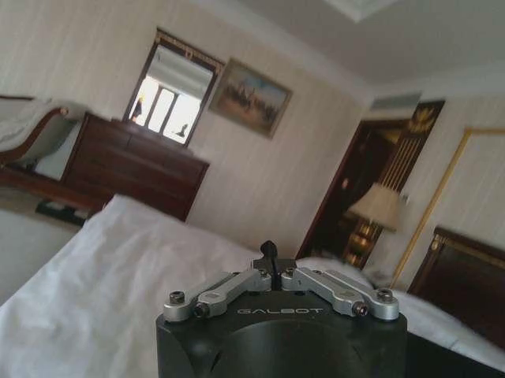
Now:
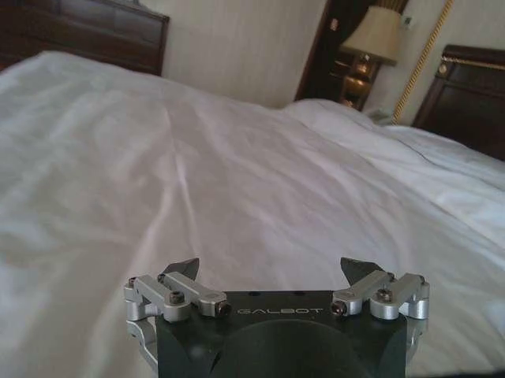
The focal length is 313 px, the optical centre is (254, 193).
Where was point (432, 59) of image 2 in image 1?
[426, 234]
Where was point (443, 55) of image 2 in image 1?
[434, 233]
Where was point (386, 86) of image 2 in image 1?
[386, 247]
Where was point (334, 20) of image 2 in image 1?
[346, 179]
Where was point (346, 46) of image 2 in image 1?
[352, 210]
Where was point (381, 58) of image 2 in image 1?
[382, 224]
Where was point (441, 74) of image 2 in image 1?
[433, 250]
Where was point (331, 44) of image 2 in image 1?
[340, 199]
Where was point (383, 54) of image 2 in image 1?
[384, 222]
